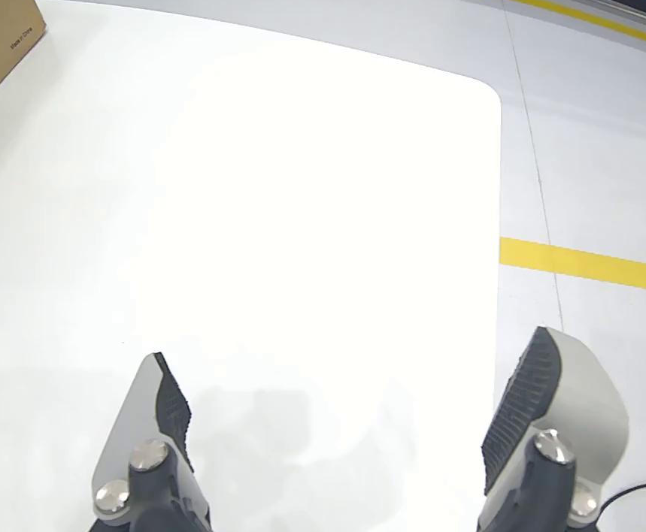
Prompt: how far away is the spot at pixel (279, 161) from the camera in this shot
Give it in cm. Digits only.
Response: 31.9

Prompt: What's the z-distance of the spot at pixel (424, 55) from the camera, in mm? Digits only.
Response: 1505

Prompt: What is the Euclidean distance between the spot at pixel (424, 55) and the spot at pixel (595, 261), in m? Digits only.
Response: 1.036

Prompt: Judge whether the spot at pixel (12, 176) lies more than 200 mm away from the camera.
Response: Yes

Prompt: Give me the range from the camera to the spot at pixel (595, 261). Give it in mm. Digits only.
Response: 1008

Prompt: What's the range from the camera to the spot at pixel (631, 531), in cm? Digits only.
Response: 62.1

